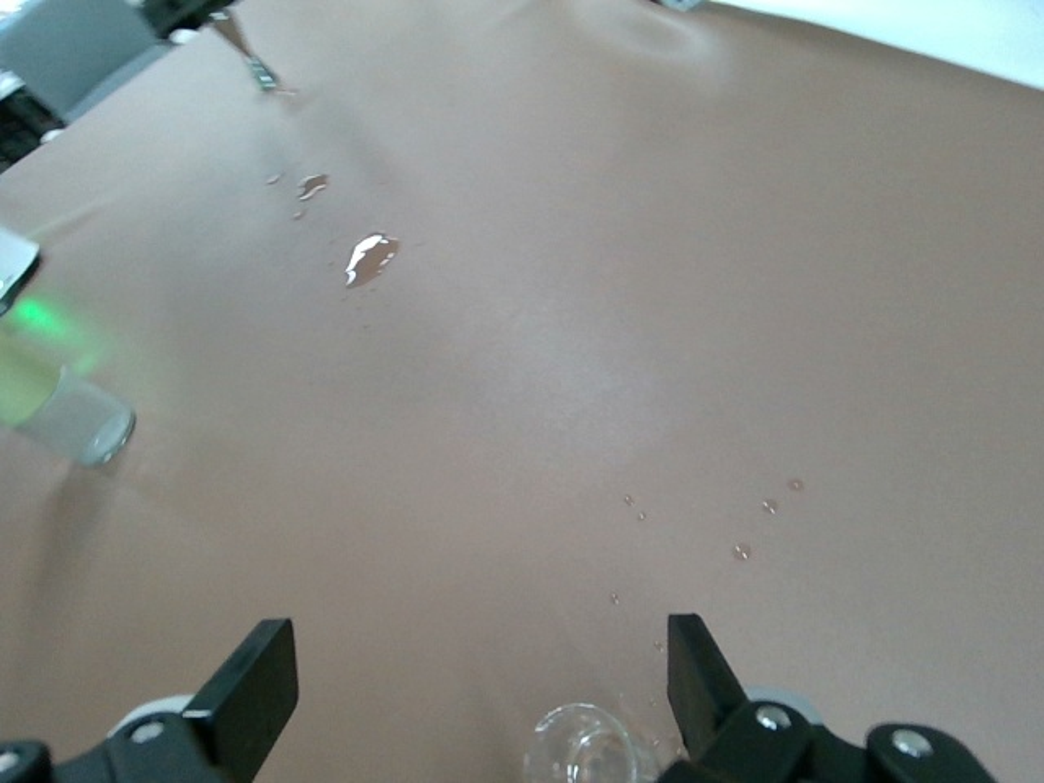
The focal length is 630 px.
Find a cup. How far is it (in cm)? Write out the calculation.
Pixel: (578, 746)
Edges: (530, 743), (641, 743)
Span in the image = 641 − 530 = 111 px
Real span ≈ 5.9 cm
Distance = focal length × real span / span in the image = 630 × 5.9 / 111 = 33.5 cm
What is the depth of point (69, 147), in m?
1.416
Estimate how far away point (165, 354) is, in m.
0.713
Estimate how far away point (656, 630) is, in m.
0.339
